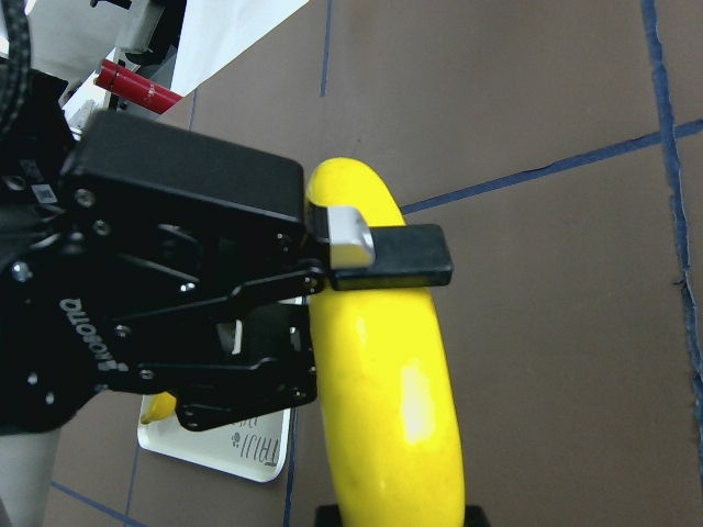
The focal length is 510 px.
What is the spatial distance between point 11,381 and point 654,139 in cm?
41.7

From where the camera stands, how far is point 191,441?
0.72m

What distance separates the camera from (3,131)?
0.531 feet

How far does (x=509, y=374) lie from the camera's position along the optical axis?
16.31 inches

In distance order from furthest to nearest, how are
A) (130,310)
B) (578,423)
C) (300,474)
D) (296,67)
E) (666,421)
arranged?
1. (296,67)
2. (300,474)
3. (578,423)
4. (666,421)
5. (130,310)

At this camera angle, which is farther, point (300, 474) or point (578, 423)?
point (300, 474)

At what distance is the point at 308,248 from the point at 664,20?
39.8 cm

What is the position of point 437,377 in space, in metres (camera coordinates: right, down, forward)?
(0.024, 0.033, 0.144)

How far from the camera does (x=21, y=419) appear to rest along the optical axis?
6.49 inches

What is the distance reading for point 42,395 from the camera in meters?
0.17

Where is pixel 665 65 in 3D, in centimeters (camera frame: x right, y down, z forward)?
(23.7, -15.0, 38.5)

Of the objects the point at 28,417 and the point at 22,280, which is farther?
the point at 28,417

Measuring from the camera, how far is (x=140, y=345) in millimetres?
168

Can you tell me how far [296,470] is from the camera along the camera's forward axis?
22.16 inches

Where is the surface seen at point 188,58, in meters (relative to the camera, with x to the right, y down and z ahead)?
(-0.447, -0.552, 1.378)

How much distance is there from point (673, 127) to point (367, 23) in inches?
16.78

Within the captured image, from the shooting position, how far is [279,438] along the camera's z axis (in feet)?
1.94

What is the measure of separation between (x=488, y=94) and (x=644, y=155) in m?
0.17

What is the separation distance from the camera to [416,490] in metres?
0.13

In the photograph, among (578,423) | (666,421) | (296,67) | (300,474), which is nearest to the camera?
(666,421)

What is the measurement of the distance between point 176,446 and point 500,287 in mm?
552

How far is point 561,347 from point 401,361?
0.29 m

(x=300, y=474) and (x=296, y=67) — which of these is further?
(x=296, y=67)
